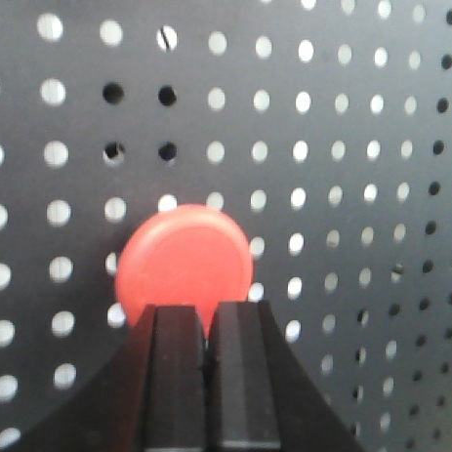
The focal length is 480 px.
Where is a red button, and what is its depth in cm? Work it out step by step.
Position in the image: (184, 256)
Edges: (119, 258), (252, 277)
Size in pixels = √((252 − 119)² + (277 − 258)²) = 134 px
True size ≈ 4.1 cm
Depth = focal length × true size / size in pixels = 480 × 4.1 / 134 = 14.7 cm
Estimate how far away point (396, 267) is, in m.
0.201
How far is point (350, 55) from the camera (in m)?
0.177
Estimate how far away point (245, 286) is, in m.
0.145
